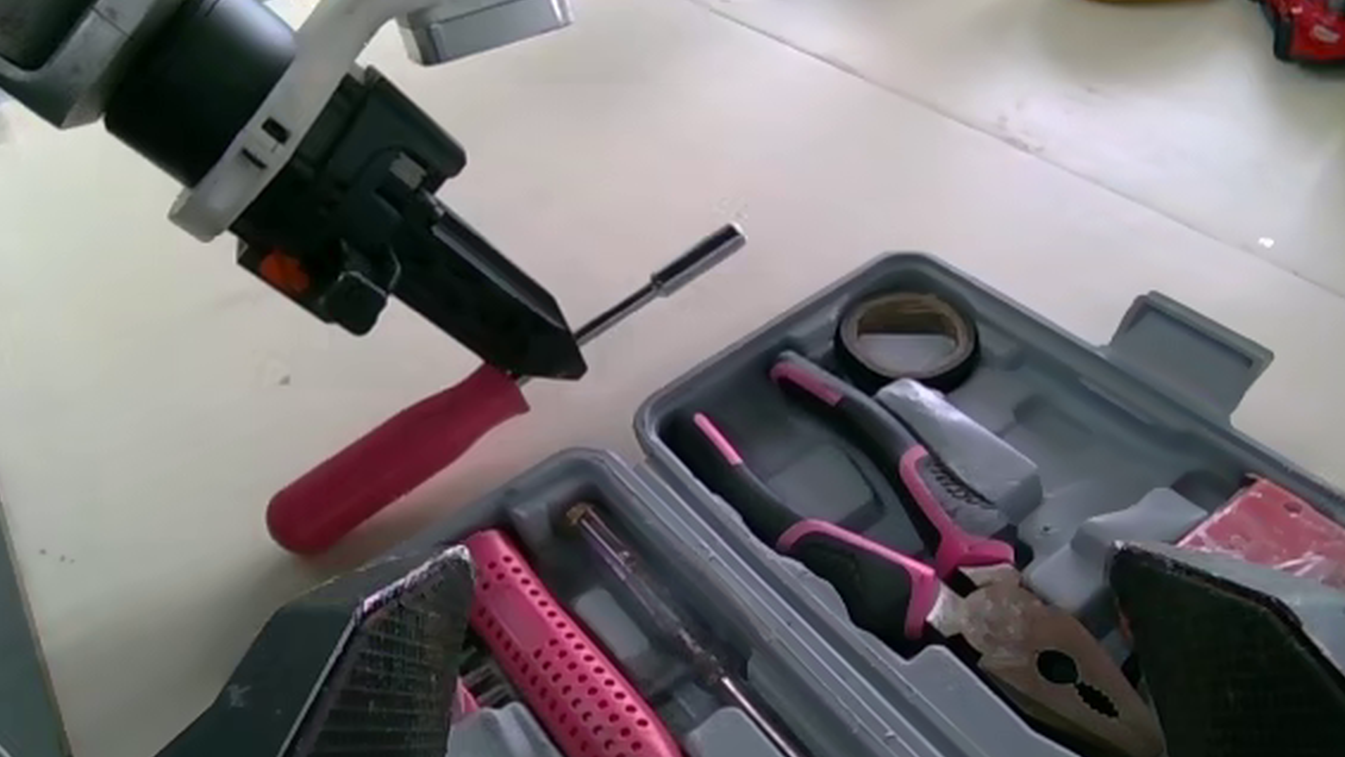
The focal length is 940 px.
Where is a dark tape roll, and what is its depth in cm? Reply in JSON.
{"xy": [939, 365], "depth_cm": 28.6}
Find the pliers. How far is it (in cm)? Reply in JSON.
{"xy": [1039, 658], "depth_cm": 21.6}
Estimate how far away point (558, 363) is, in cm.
28.6
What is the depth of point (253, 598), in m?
0.287
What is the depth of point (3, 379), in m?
0.381
